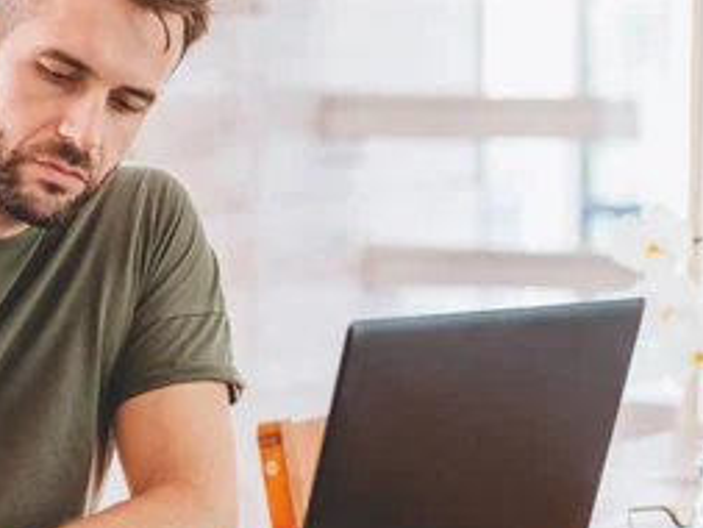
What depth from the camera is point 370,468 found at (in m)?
1.62

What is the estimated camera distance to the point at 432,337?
164 cm

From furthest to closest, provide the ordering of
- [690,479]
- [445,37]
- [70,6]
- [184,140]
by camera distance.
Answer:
1. [445,37]
2. [184,140]
3. [690,479]
4. [70,6]

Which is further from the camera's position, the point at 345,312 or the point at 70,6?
the point at 345,312

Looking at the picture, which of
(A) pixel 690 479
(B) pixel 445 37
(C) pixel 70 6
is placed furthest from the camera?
(B) pixel 445 37

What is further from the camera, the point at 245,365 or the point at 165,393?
the point at 245,365

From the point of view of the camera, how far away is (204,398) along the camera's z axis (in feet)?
7.47

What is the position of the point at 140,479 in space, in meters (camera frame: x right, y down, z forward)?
(-0.20, 0.20, 2.24)

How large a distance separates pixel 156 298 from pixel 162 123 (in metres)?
1.78

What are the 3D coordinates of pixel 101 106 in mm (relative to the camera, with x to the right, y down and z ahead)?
(-220, -138, 2107)

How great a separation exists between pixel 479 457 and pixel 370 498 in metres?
0.12

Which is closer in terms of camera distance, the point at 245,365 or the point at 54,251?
the point at 54,251

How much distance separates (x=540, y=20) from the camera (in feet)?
16.4

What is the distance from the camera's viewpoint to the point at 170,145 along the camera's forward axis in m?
4.09

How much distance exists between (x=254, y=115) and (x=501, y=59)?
0.83 m

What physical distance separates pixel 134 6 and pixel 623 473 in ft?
3.20

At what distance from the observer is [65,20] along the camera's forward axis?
2.10 metres

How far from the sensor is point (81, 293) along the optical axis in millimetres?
2256

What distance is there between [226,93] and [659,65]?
0.96 meters

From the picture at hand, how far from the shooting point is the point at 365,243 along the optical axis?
15.6ft

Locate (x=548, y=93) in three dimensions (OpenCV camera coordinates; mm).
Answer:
(408, -353, 5018)

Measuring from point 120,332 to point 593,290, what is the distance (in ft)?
7.45

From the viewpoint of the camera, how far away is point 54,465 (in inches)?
86.6
